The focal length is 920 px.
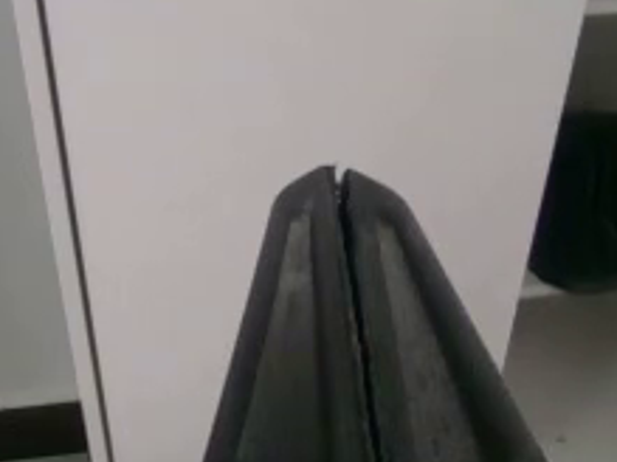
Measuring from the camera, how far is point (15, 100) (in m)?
0.78

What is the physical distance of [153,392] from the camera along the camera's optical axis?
638 millimetres

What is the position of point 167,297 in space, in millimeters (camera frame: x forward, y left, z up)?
(582, 89, -42)

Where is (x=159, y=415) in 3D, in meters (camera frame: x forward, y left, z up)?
(0.655, 0.107, -0.131)

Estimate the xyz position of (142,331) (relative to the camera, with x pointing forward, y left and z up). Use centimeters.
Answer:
(59.7, 10.8, -6.5)

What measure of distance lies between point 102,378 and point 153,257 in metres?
0.11

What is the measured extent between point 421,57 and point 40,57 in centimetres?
19.6

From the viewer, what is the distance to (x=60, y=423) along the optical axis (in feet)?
3.30

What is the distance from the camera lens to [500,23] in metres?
0.49

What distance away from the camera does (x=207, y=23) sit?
46.4 cm

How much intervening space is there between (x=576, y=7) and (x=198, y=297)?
0.28 metres

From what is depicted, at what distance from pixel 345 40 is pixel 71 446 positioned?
70.3cm

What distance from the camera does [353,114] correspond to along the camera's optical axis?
0.51 m

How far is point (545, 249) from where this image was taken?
719mm

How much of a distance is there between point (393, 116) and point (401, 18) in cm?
5.8

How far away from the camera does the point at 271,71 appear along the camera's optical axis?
0.49 m

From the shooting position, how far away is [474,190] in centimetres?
55.3

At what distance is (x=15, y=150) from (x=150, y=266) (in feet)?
1.00
